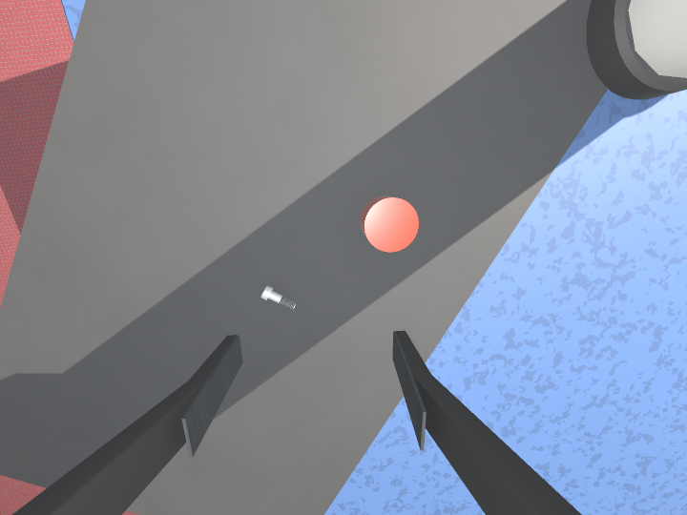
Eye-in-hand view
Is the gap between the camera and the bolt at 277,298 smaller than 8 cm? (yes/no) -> no
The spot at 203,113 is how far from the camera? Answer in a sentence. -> From the viewpoint of this photo, the spot at 203,113 is 16.8 cm away.
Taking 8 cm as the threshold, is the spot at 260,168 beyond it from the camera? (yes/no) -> yes
